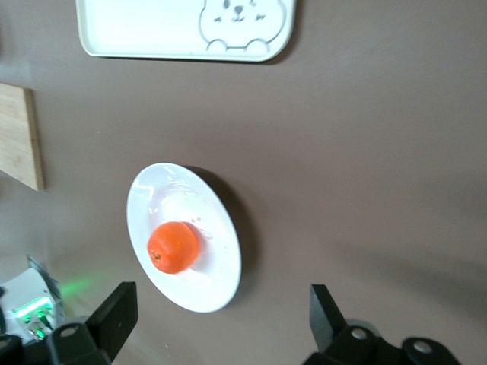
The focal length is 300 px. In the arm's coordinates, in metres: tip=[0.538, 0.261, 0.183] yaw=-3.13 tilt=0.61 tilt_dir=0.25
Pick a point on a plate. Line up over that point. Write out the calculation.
Plate: pixel (168, 193)
Going straight down, the gripper lands at: (332, 202)
Gap right in the image ≈ -0.242 m
Gap up in the image ≈ -0.024 m, after correcting for the viewing angle (in raw pixels, the point is above the landing spot)
Image right, in the arm's axes = (cos(yaw), sin(yaw)) = (cos(-3.13), sin(-3.13)) = (-1.000, -0.012)
Image up, in the arm's axes = (-sin(yaw), cos(yaw)) = (0.012, -1.000)
Move = gap right × image right + gap up × image up = -0.242 × (-1.000, -0.012) + (-0.024) × (0.012, -1.000) = (0.242, 0.027) m
Goal = tip + move = (0.538, 0.261) + (0.242, 0.027) = (0.780, 0.288) m
Length of the move = √(0.242² + 0.027²) = 0.244 m
Lined up before moving (within 0.02 m)? 0.244 ≥ 0.02, so no
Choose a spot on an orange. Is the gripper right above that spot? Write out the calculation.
Orange: pixel (173, 247)
Going straight down, the gripper lands at: (332, 202)
Gap right in the image ≈ -0.194 m
Gap up in the image ≈ -0.083 m
Image right, in the arm's axes = (cos(yaw), sin(yaw)) = (cos(-3.13), sin(-3.13)) = (-1.000, -0.012)
Image up, in the arm's axes = (-sin(yaw), cos(yaw)) = (0.012, -1.000)
Move = gap right × image right + gap up × image up = -0.194 × (-1.000, -0.012) + (-0.083) × (0.012, -1.000) = (0.193, 0.085) m
Goal = tip + move = (0.538, 0.261) + (0.193, 0.085) = (0.731, 0.346) m
Length of the move = √(0.193² + 0.085²) = 0.211 m
Lined up (within 0.02 m)? 0.211 ≥ 0.02, so no
